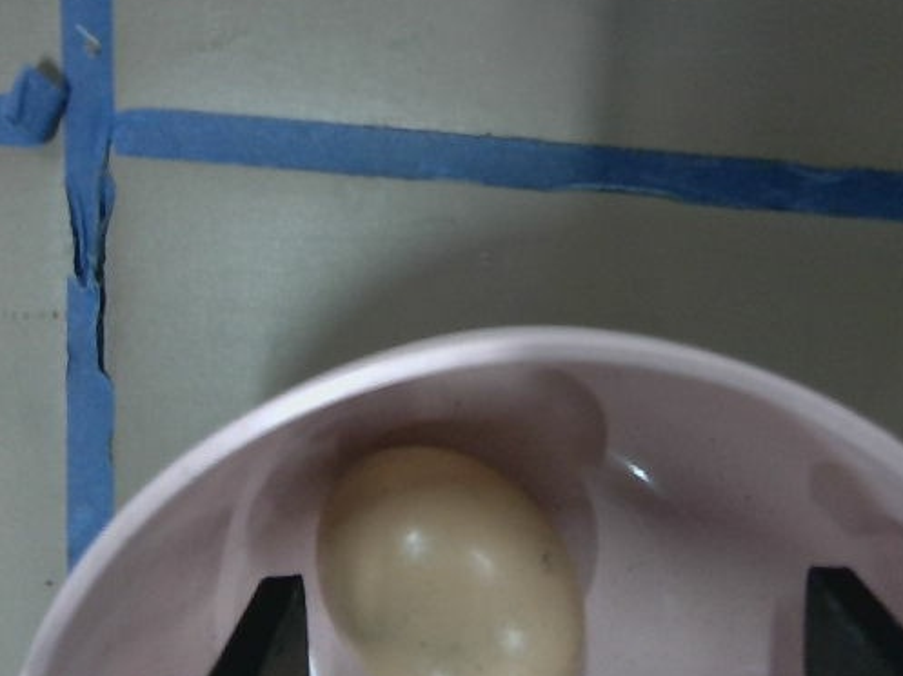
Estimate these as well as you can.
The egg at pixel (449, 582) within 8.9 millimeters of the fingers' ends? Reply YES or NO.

NO.

